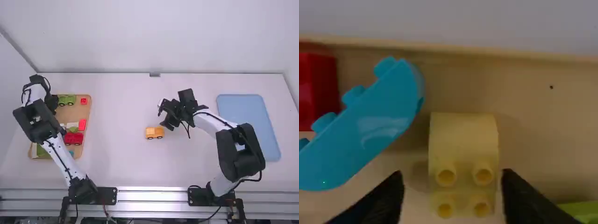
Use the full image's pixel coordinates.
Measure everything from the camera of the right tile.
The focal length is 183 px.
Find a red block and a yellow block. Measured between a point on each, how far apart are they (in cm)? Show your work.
Red block: at (317, 89), depth ≈ 7.6 cm
Yellow block: at (463, 140), depth ≈ 8.1 cm
Offset across the image ≈ 6.5 cm
Depth offset = 8.1 - 7.6 = 0.5 cm
Distance = √(offset across the image² + depth offset²) = √(6.5² + 0.5²) = 6.5 cm
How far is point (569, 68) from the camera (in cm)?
9.9
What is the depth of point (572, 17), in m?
0.095
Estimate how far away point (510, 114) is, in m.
0.101
